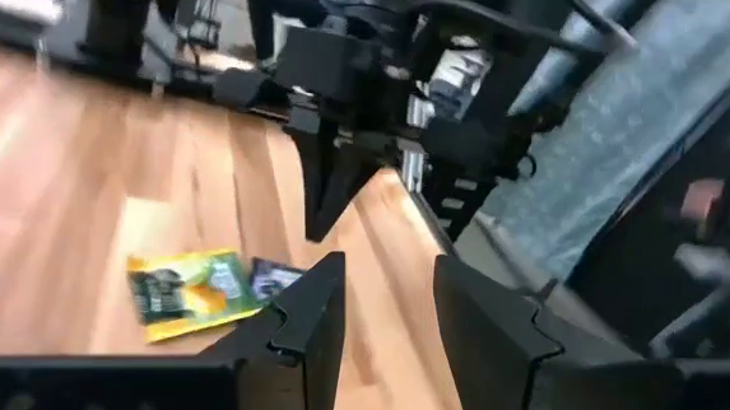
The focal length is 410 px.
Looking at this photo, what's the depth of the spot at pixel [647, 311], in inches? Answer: I'd say 69.2 in.
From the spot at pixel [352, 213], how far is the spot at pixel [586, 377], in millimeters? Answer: It's about 401 mm.
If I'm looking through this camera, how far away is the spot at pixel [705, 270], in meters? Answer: I'd say 1.073 m.
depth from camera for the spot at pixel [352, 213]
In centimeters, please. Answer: The camera is 44.7 cm from the spot at pixel [352, 213].
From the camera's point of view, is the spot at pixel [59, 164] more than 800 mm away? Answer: No.
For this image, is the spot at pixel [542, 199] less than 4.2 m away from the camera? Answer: Yes.
